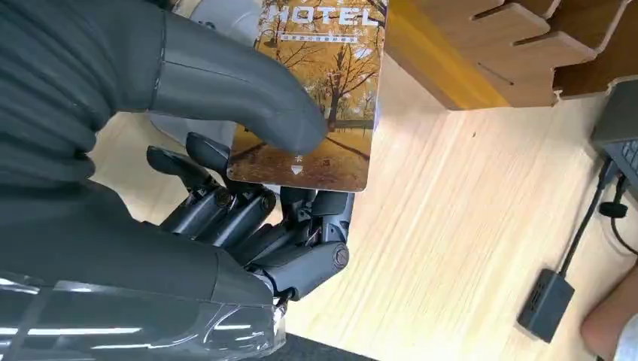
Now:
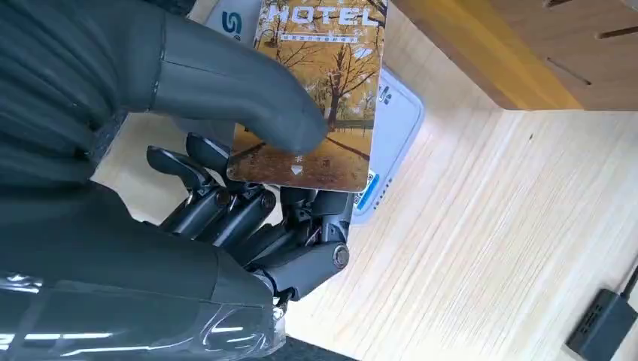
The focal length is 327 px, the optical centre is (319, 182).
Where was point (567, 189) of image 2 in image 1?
[507, 181]
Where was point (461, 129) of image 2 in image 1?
[413, 129]
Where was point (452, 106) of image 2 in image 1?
[404, 108]
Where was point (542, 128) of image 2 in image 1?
[483, 126]
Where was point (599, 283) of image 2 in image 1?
[540, 264]
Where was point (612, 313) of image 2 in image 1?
[553, 290]
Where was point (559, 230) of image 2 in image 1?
[503, 218]
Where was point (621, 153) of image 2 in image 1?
[549, 148]
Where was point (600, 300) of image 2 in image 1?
[542, 279]
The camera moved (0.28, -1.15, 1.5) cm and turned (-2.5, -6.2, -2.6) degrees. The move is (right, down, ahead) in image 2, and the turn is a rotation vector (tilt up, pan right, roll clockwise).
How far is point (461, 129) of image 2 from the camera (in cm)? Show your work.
Match in image 1: (413, 129)
Lens distortion: small
With the camera's turn undone = (413, 129) rotated by (2.5, 6.2, 2.6) degrees = (456, 117)
Disparity in y = 117 - 129 = -12 px
Pixels from centre = 117 - 182 = -65 px
Depth = (focal length * move down - pixels from centre * move ahead) / disparity = (327 * (-1.15) - (-65) * 1.5) / (-12) = (-376.05 - (-97.5)) / (-12) = -278.55 / (-12) = 23.2 cm
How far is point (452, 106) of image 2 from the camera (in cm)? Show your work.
Match in image 1: (404, 108)
Lens distortion: small
With the camera's turn undone = (404, 108) rotated by (2.5, 6.2, 2.6) degrees = (448, 95)
Disparity in y = 95 - 106 = -11 px
Pixels from centre = 95 - 182 = -87 px
Depth = (focal length * move down - pixels from centre * move ahead) / disparity = (327 * (-1.15) - (-87) * 1.5) / (-11) = (-376.05 - (-130.5)) / (-11) = -245.55 / (-11) = 22.3 cm
